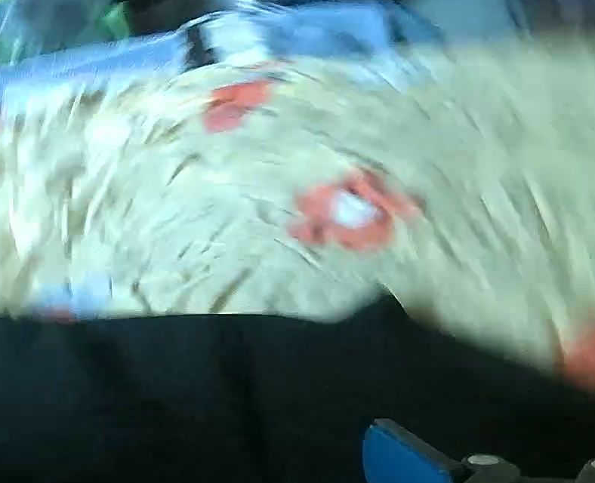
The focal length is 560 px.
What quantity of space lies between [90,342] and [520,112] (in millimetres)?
411

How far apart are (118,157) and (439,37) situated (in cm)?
70.1

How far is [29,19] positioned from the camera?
2030 millimetres

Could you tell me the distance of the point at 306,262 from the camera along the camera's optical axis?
36.1 centimetres

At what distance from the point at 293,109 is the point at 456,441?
0.46 metres

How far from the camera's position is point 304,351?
0.26 meters

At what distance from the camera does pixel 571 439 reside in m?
0.20

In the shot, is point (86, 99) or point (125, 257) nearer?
point (125, 257)

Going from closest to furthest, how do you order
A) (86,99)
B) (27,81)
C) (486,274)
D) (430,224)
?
(486,274) < (430,224) < (86,99) < (27,81)

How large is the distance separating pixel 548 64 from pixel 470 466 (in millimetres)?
591

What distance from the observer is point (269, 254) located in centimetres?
37.8

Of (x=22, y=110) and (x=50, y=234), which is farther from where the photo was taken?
(x=22, y=110)

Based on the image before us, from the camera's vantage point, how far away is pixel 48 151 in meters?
0.69

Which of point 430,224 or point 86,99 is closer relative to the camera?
point 430,224

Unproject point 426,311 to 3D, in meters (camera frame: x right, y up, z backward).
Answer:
(0.070, -0.036, -0.299)

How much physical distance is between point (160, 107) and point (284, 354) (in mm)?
553

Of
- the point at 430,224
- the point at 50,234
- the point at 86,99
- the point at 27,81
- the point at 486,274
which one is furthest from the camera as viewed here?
the point at 27,81

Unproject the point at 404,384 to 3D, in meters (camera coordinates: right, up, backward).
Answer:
(0.047, -0.059, -0.233)

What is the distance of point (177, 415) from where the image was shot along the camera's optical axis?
0.24m

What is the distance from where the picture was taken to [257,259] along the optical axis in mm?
376

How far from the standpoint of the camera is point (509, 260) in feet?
1.04

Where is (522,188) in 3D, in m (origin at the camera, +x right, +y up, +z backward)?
(0.160, 0.039, -0.376)

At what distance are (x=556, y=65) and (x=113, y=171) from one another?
49.6cm
